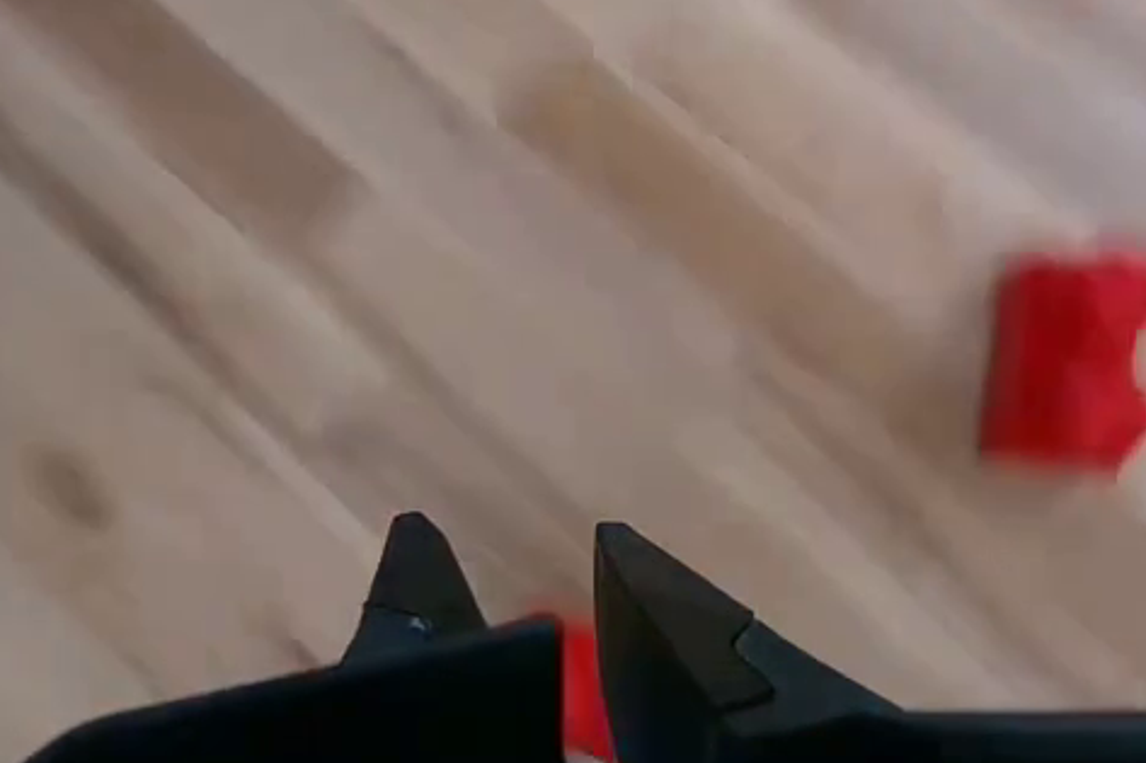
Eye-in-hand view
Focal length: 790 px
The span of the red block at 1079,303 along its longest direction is 57 mm.
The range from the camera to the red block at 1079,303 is 209 mm.
